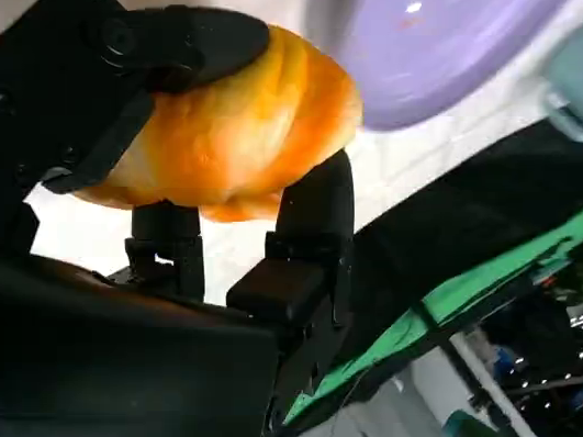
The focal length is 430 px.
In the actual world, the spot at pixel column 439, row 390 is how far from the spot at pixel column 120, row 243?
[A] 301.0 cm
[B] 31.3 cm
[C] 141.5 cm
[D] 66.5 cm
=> C
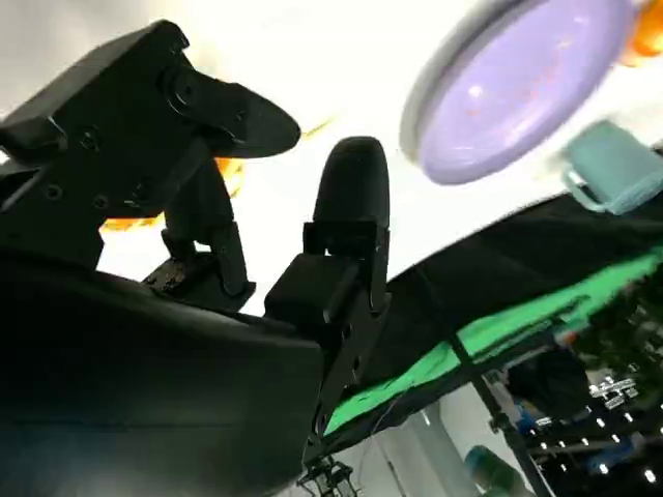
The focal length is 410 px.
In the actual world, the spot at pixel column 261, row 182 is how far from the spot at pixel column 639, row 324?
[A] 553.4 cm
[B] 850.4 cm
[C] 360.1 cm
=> C
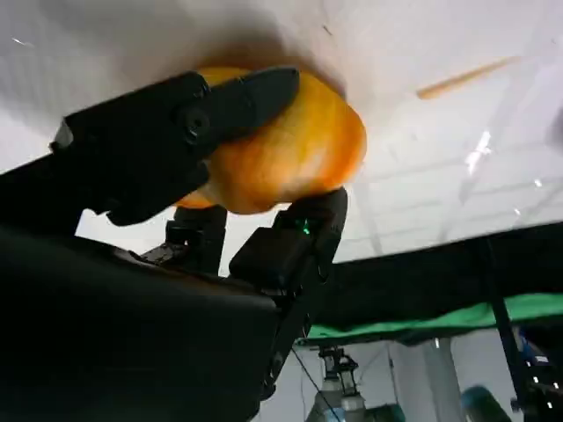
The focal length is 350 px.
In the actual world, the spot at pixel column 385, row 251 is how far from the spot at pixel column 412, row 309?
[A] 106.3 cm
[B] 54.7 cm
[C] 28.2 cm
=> C
